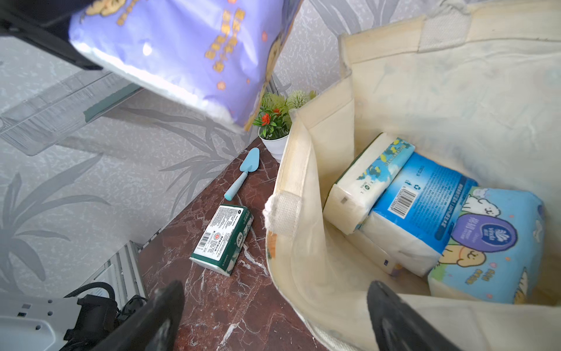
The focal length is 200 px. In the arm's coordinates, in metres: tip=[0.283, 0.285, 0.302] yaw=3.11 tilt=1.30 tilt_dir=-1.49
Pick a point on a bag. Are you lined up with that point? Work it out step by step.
Bag: pixel (462, 89)
Spot straight below the gripper: below the image
Gap right in the image ≈ 0.205 m
Gap up in the image ≈ 0.196 m
Image right, in the arm's axes = (cos(yaw), sin(yaw)) = (cos(3.11), sin(3.11)) = (-1.000, 0.032)
Image up, in the arm's axes = (-sin(yaw), cos(yaw)) = (-0.032, -1.000)
Move = gap right × image right + gap up × image up = 0.205 × (-1.000, 0.032) + 0.196 × (-0.032, -1.000) = (-0.211, -0.189) m
Target = tip + move = (0.283, 0.285) + (-0.211, -0.189) = (0.072, 0.096) m
Length of the move = √((-0.211)² + (-0.189)²) = 0.283 m
Lined up (within 0.02 m)? 0.283 ≥ 0.02, so no
